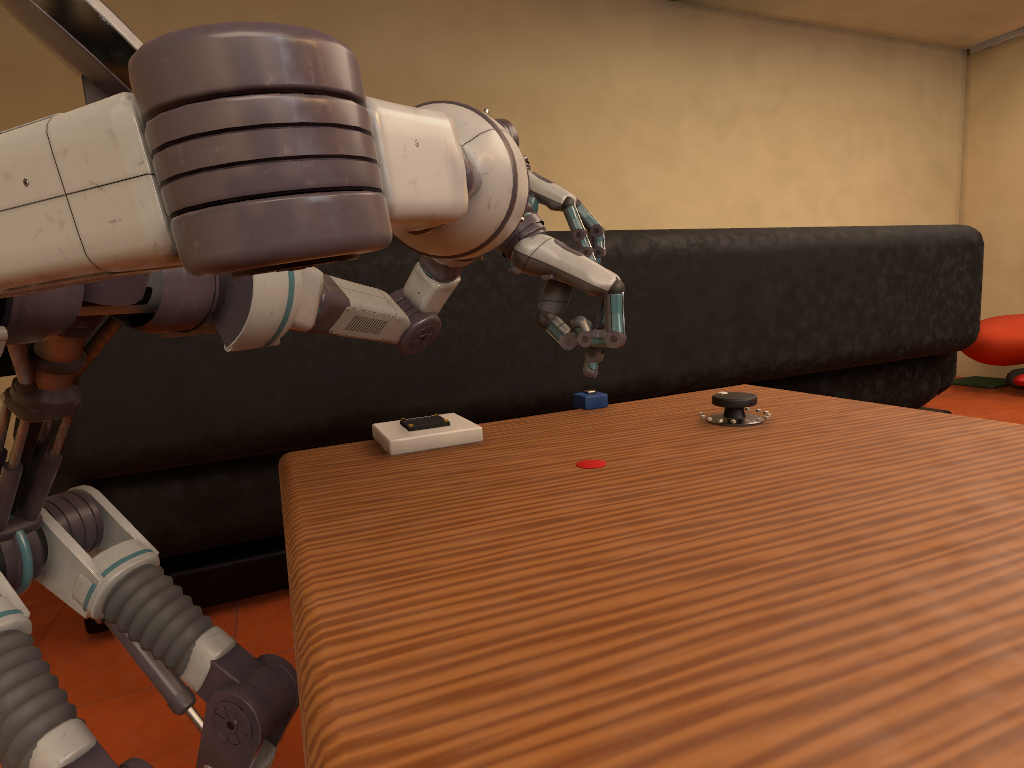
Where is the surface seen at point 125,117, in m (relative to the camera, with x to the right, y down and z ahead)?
(-0.193, -0.133, 0.291)

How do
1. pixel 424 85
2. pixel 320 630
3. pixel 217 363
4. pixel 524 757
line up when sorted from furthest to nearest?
pixel 424 85 → pixel 217 363 → pixel 320 630 → pixel 524 757

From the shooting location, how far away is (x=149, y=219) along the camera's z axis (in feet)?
0.994

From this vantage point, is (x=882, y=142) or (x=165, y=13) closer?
(x=165, y=13)

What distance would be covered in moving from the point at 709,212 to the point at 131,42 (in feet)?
14.268

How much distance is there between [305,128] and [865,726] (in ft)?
1.316

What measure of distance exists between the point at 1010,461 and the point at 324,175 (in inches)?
31.33

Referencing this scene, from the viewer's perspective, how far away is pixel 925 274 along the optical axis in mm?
3049

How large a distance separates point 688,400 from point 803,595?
0.766 metres

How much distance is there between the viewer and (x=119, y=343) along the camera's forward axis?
169.5cm

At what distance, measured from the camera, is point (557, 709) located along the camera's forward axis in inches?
12.44

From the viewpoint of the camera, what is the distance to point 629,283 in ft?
7.705

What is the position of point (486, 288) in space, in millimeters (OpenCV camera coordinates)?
(-93, -347, 2114)

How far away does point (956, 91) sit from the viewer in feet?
17.364

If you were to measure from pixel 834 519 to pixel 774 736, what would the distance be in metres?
0.310

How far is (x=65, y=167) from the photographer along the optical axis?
12.25 inches

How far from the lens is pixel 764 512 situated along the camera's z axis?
1.866 ft

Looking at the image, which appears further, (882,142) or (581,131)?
(882,142)

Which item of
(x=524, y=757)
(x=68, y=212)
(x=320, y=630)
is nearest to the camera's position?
(x=524, y=757)

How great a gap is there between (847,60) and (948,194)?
1722mm

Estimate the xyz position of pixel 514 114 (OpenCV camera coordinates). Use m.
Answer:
(0.016, -1.712, 3.692)

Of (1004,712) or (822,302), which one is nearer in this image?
(1004,712)

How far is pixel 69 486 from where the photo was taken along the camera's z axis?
6.017 feet
